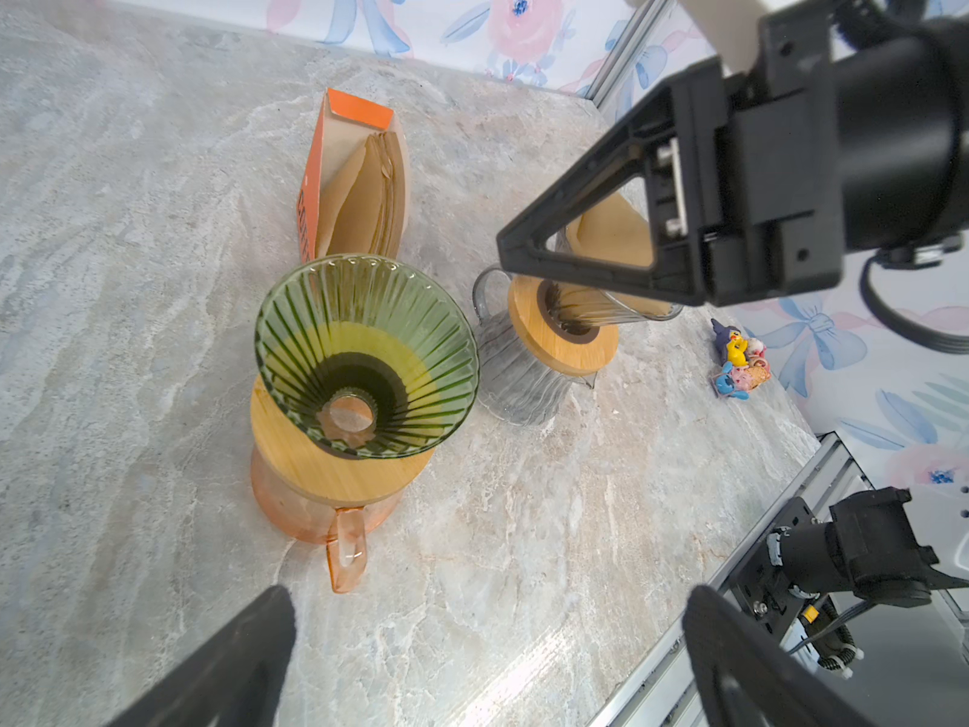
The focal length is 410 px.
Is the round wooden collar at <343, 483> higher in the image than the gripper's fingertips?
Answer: yes
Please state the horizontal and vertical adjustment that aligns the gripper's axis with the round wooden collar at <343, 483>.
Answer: left: 2.9 inches, then down: 2.0 inches
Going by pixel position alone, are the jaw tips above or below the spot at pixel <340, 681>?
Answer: above
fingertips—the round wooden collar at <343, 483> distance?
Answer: 5.2 inches
